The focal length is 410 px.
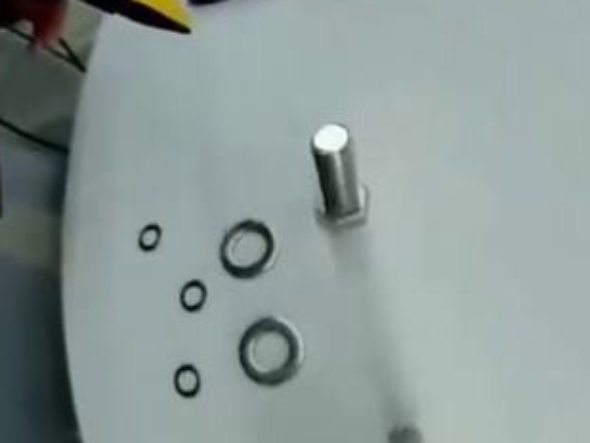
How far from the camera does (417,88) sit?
269mm

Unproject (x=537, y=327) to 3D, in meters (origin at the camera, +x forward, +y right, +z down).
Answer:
(0.184, 0.129, 0.054)

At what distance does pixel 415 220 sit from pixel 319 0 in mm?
241

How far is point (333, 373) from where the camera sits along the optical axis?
198mm

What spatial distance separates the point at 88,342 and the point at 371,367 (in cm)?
18.6

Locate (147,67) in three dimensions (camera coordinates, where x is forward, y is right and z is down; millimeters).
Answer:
(344, -142, -146)

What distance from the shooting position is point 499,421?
0.168 meters

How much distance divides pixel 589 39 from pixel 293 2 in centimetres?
27.2

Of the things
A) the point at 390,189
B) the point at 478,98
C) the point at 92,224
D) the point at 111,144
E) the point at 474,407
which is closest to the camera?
the point at 474,407

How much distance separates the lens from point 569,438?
15.4 centimetres

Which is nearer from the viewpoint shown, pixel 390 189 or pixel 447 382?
pixel 447 382

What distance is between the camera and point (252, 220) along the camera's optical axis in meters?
0.246

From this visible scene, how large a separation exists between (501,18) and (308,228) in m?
0.258

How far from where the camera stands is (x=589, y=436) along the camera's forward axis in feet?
0.495

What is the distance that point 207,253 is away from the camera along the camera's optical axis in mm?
244

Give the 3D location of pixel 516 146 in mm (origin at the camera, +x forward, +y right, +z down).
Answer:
(235, 140, -55)

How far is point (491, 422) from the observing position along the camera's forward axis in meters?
0.169

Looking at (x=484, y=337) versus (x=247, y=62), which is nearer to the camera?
(x=484, y=337)

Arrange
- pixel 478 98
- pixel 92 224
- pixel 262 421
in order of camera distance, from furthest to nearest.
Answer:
pixel 92 224, pixel 478 98, pixel 262 421

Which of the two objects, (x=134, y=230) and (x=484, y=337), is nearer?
(x=484, y=337)

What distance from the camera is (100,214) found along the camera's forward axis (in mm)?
280

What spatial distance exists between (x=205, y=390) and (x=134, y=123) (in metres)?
0.219

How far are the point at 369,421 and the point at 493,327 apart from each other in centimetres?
8.3
